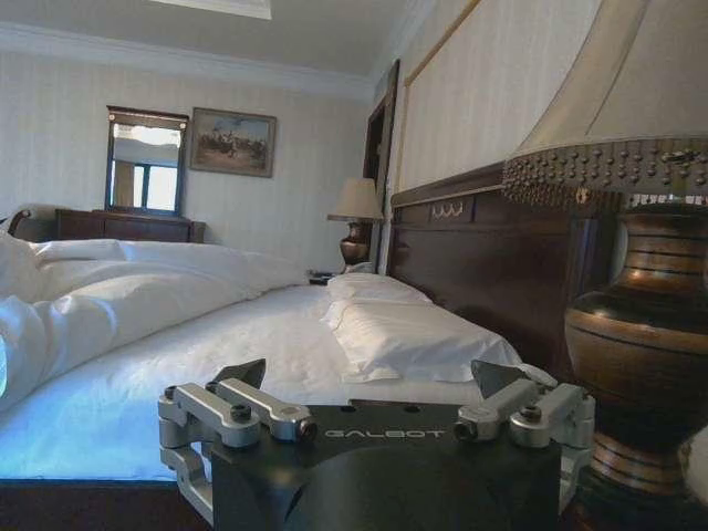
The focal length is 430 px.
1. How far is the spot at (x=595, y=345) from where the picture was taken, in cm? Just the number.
54.3
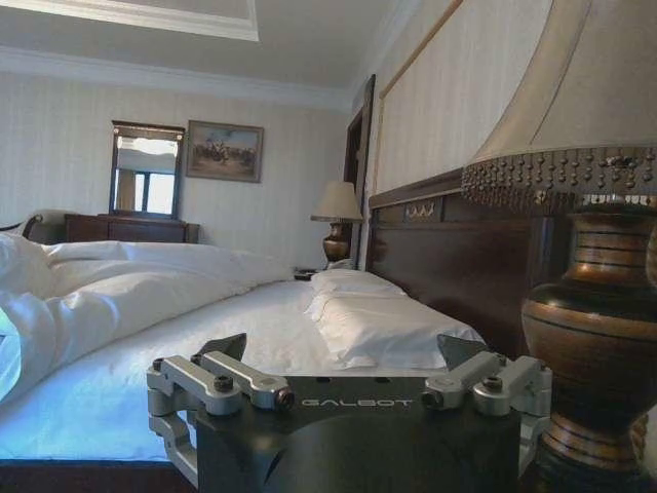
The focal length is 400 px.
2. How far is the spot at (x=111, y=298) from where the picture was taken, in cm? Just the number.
106.8
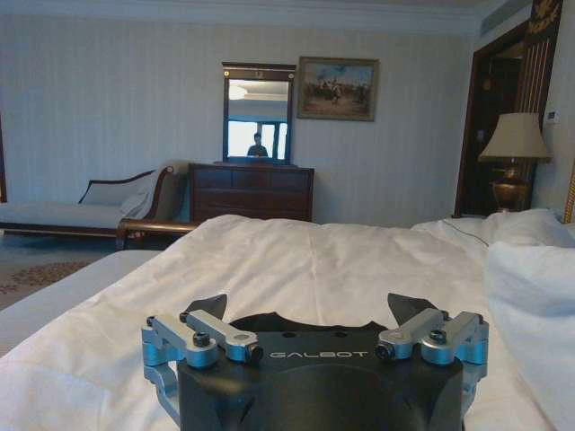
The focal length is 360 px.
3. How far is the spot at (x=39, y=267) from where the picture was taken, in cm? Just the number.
279.6
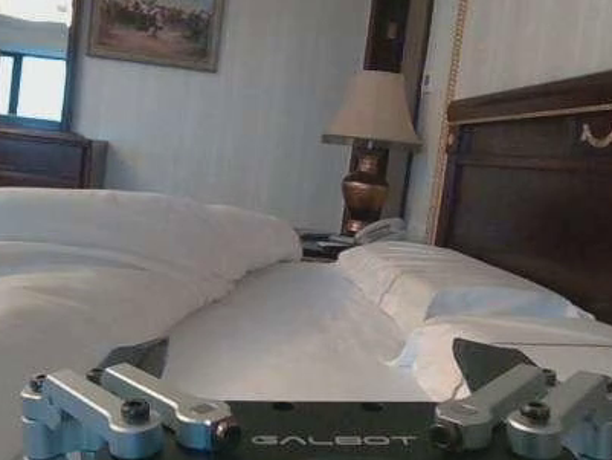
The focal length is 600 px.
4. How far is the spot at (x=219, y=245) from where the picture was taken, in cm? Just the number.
127.3
